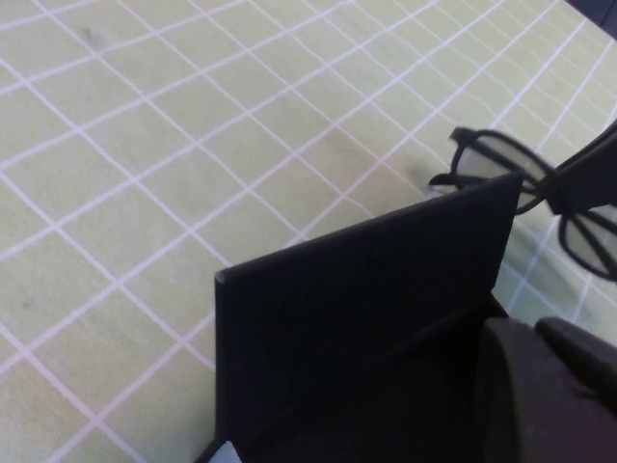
Estimate depth: the spot at (242, 235). Use centimetres. Answer in JSON. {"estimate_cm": 29.9}
Estimate depth: the lid at (376, 289). Use centimetres. Answer in JSON. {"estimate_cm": 24.0}
Estimate depth: the spot at (577, 165). Use centimetres. Answer in JSON. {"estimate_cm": 34.0}
